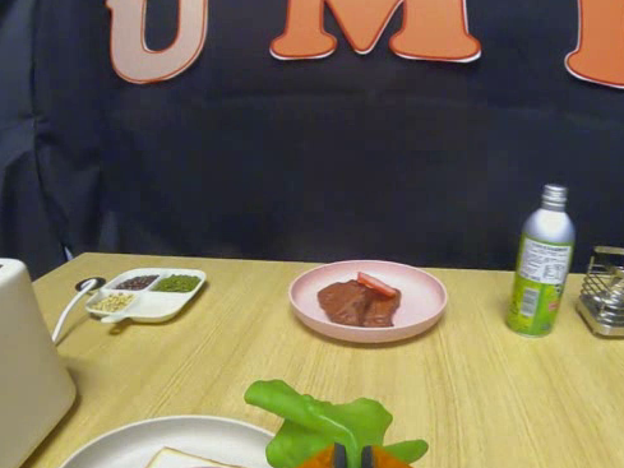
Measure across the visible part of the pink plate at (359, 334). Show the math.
Real size ≈ 20.3 cm
Edges: (290, 301), (445, 301)
Size in the image = 445 - 290 = 155 px
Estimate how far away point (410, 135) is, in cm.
67.7
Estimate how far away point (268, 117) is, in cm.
70.3
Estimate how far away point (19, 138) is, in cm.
69.2
